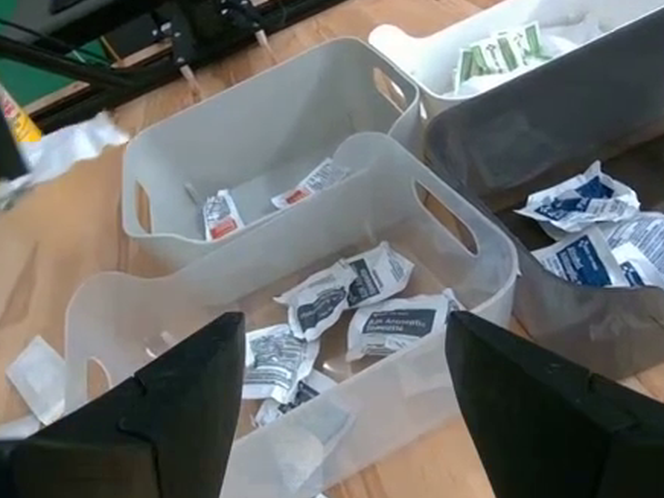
**ok so point x=54, y=217 and point x=22, y=41, which one is further away from the camera in this shot**
point x=22, y=41

**What's the camera's distance to point x=22, y=192, in cm?**
56.1 centimeters

**Estimate depth: point x=215, y=172. (Unit: cm)**
40.5 centimeters

**How far back from the lens is point x=405, y=207, in cm?**
28.4 centimeters

